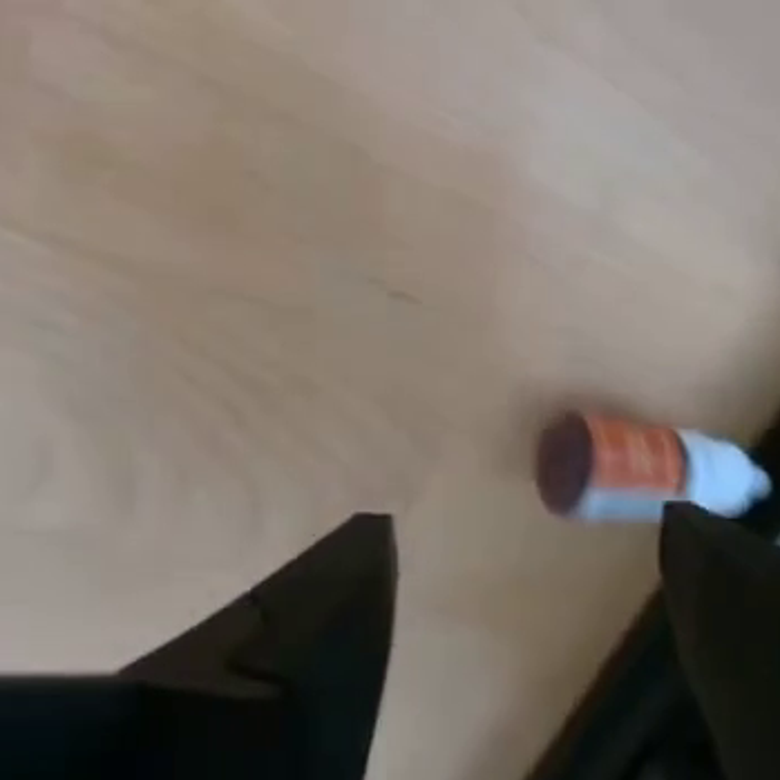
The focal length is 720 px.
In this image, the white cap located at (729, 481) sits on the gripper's right.
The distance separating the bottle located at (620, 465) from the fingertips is two centimetres.
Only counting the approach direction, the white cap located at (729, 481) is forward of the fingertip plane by two centimetres.
